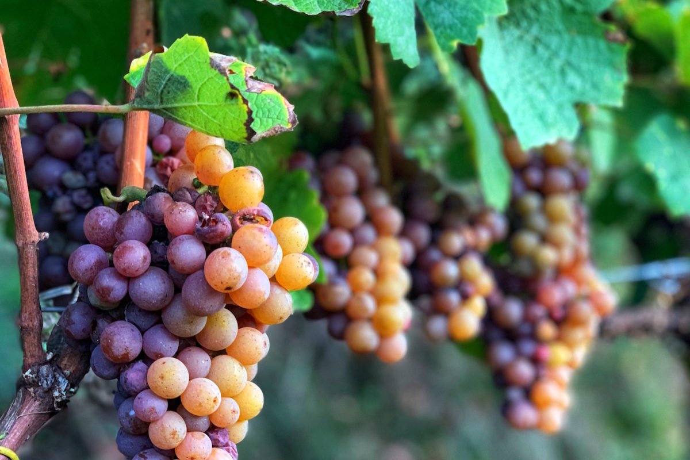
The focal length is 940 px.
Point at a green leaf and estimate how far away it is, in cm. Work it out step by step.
Pixel: (209, 93)
Opposite edges: (131, 65), (296, 123)
Span in the image = √((296 - 131)² + (123 - 65)²) = 175 px
Physical span ≈ 5.3 cm
Depth = focal length × physical span / span in the image = 940 × 5.3 / 175 = 28.5 cm
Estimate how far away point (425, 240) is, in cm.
47.3
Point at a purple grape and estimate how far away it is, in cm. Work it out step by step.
Pixel: (152, 289)
Opposite edges: (130, 296), (172, 282)
Span in the image = √((172 - 130)² + (296 - 282)²) = 44 px
Physical span ≈ 1.4 cm
Depth = focal length × physical span / span in the image = 940 × 1.4 / 44 = 29.9 cm
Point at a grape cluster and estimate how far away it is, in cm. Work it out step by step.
Pixel: (544, 288)
Opposite edges: (535, 427), (552, 145)
Span in the image = √((552 - 535)² + (427 - 145)²) = 283 px
Physical span ≈ 15.7 cm
Depth = focal length × physical span / span in the image = 940 × 15.7 / 283 = 52.1 cm
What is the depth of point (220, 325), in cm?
29.0
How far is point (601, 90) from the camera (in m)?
0.42
